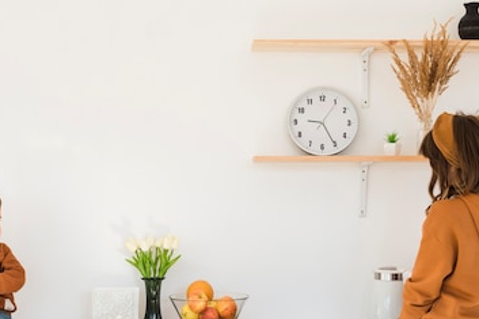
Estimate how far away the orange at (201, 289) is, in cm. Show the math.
Endpoints: (185, 291), (213, 291)
True size ≈ 9.6 cm
Size in the image = 213 − 185 = 28 px
Focal length ≈ 960 px
Depth = focal length × true size / size in the image = 960 × 9.6 / 28 = 329.1 cm
